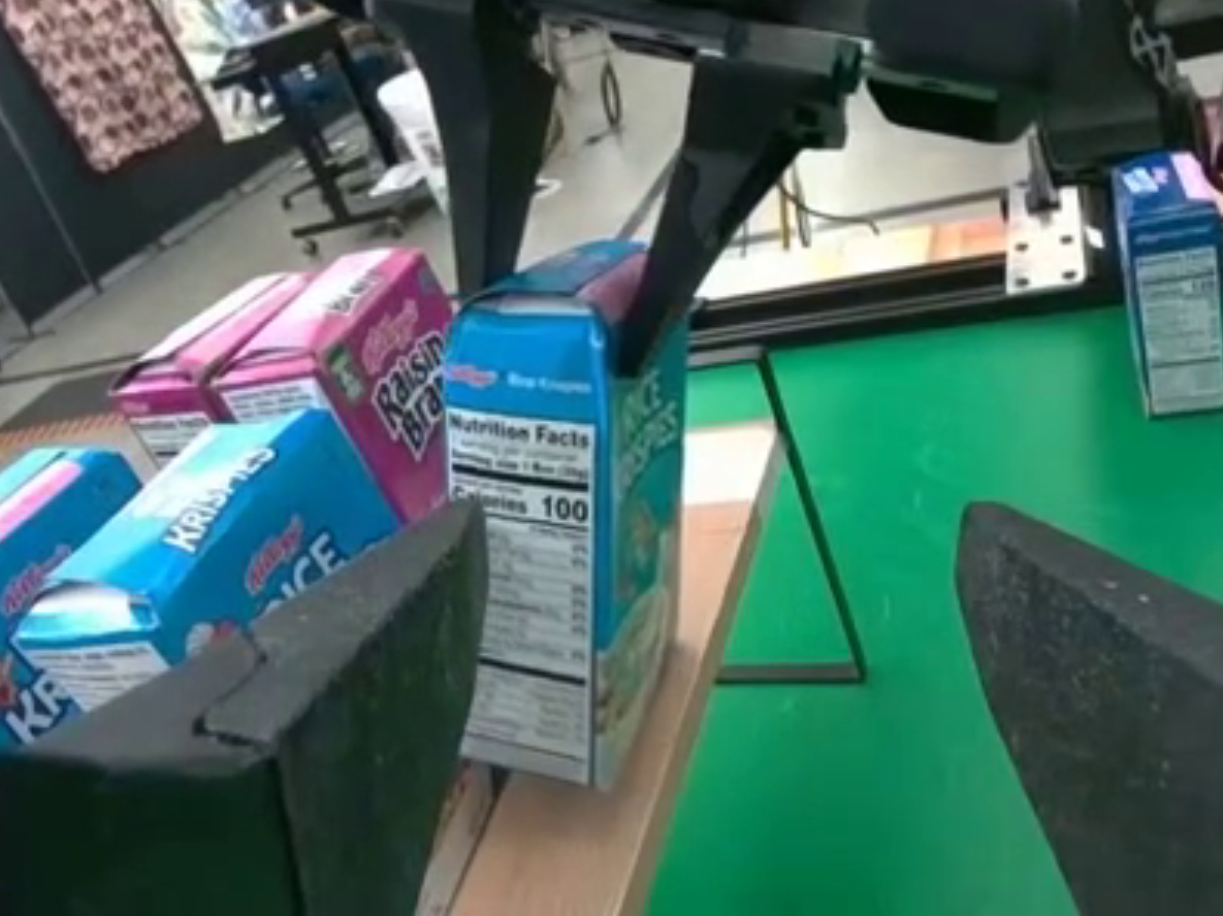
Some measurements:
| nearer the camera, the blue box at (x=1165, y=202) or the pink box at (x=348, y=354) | The pink box |
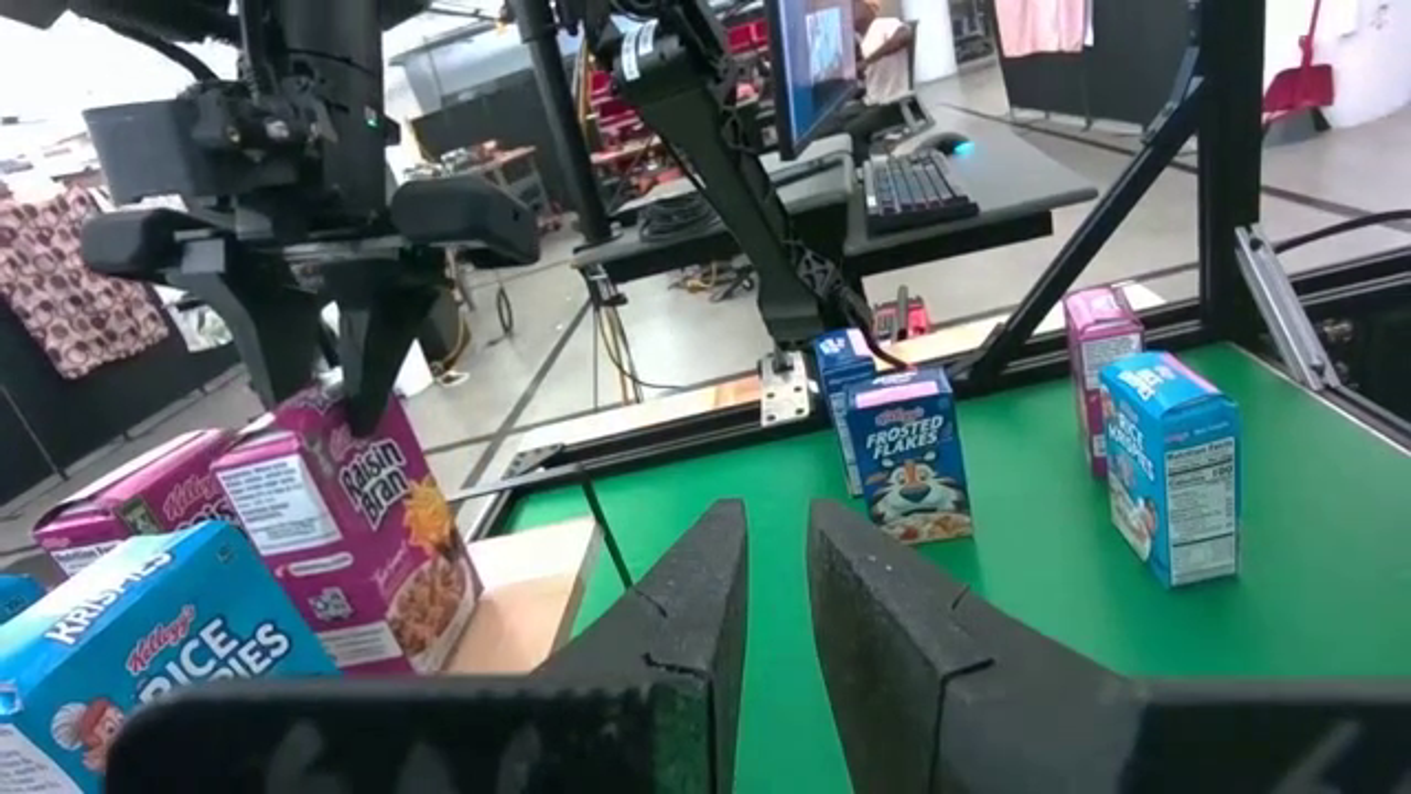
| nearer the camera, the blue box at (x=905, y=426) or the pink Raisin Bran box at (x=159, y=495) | The pink Raisin Bran box |
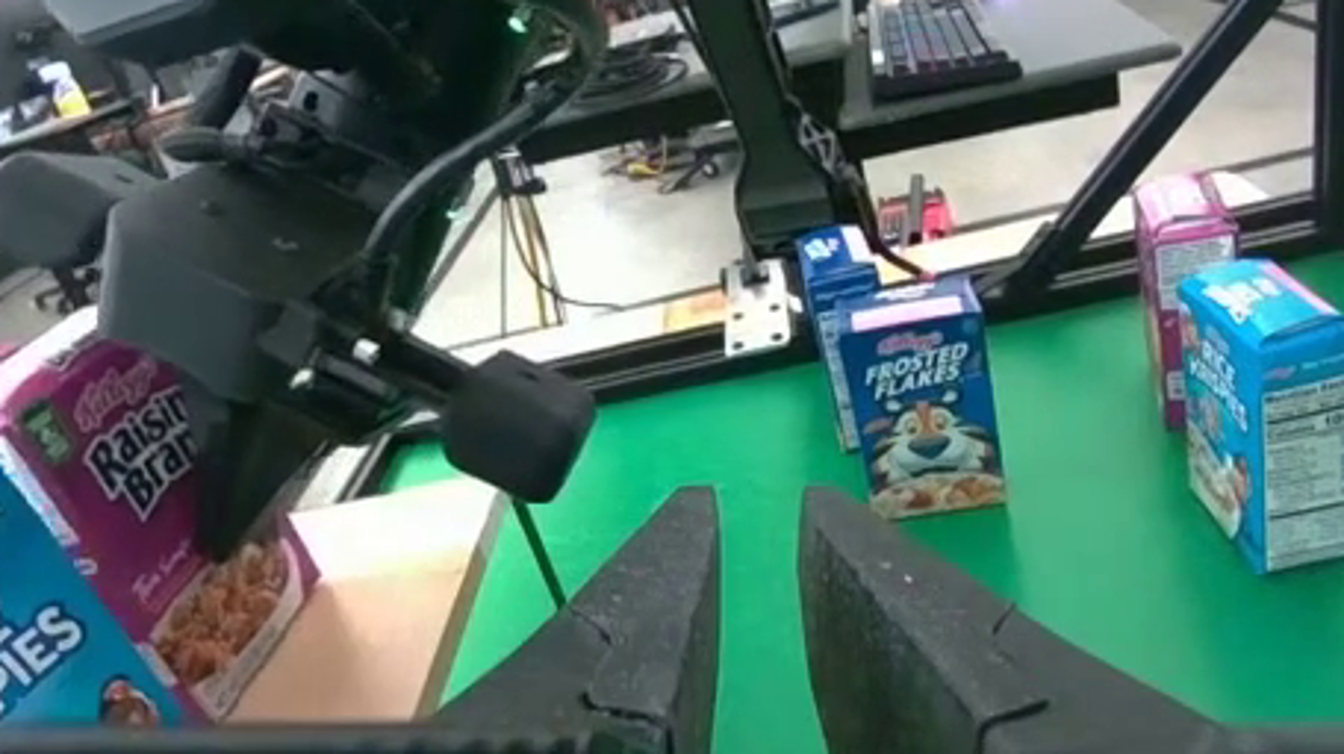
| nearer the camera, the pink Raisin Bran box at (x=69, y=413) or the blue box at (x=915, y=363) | The pink Raisin Bran box |
